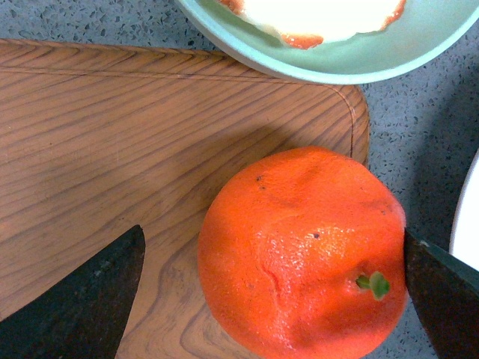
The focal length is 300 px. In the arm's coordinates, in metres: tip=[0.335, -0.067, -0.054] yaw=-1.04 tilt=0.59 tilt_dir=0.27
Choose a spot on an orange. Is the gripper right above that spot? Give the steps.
Orange: pixel (299, 253)
Where the gripper would land: (269, 237)
Error right in the picture ≈ 0.003 m
Error up in the picture ≈ -0.002 m
Picture right, in the arm's axes = (cos(yaw), sin(yaw)) = (cos(-1.04), sin(-1.04)) = (0.506, -0.862)
Picture up, in the arm's axes = (-sin(yaw), cos(yaw)) = (0.862, 0.506)
Move = error right × picture right + error up × picture up = 0.003 × (0.506, -0.862) + (-0.002) × (0.862, 0.506) = (0.000, -0.004) m
New position = tip + move = (0.335, -0.067) + (0.000, -0.004) = (0.335, -0.071) m
Length of the move = √(0.000² + (-0.004)²) = 0.004 m
Lined up (within 0.02 m)? 0.004 < 0.02, so yes
